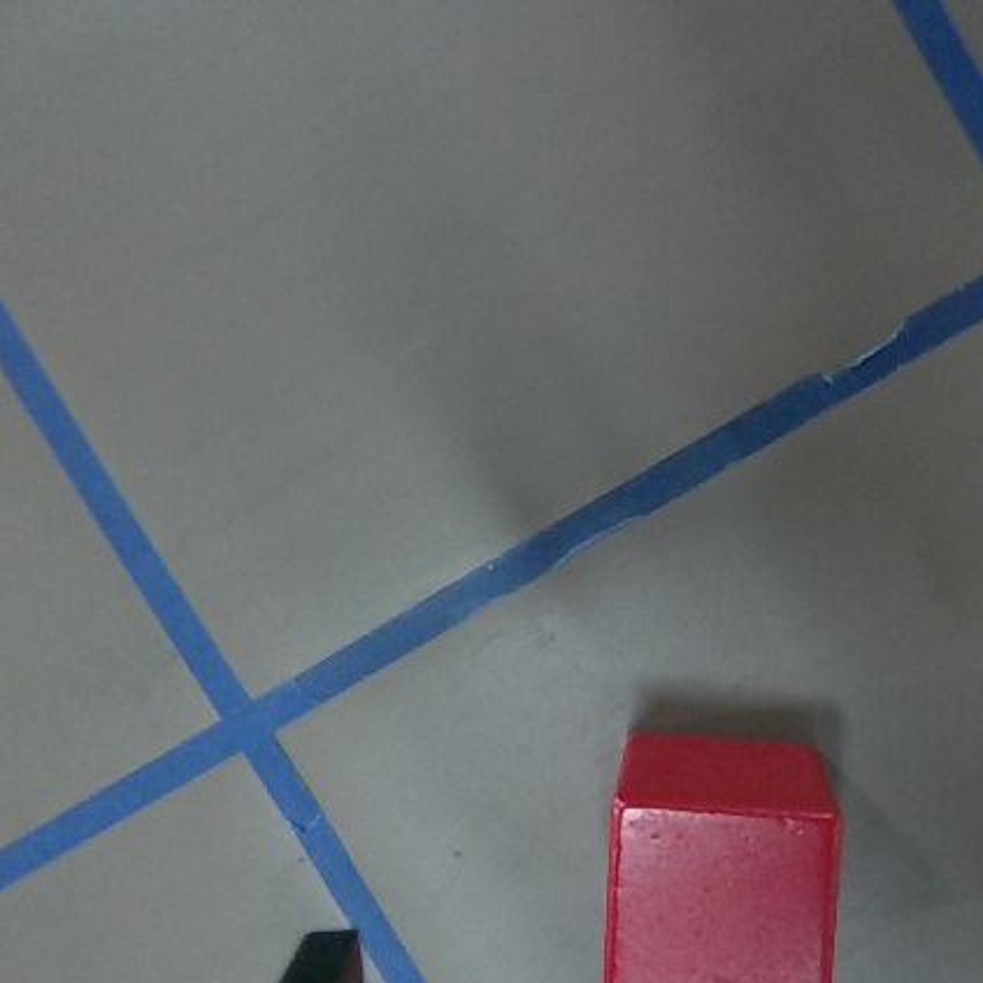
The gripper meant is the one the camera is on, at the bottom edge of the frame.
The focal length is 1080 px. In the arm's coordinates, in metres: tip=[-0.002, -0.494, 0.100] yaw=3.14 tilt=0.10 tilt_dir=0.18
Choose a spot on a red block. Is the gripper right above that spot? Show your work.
Red block: pixel (726, 826)
Spot straight below the gripper: (691, 815)
Offset right in the image ≈ 0.007 m
Offset up in the image ≈ -0.002 m
Image right, in the arm's axes = (cos(yaw), sin(yaw)) = (cos(3.14), sin(3.14)) = (-1.000, 0.002)
Image up, in the arm's axes = (-sin(yaw), cos(yaw)) = (-0.002, -1.000)
Move = offset right × image right + offset up × image up = 0.007 × (-1.000, 0.002) + (-0.002) × (-0.002, -1.000) = (-0.007, 0.002) m
Goal = tip + move = (-0.002, -0.494) + (-0.007, 0.002) = (-0.009, -0.492) m
Distance to move = √((-0.007)² + 0.002²) = 0.007 m
Lined up (within 0.02 m)? 0.007 < 0.02, so yes
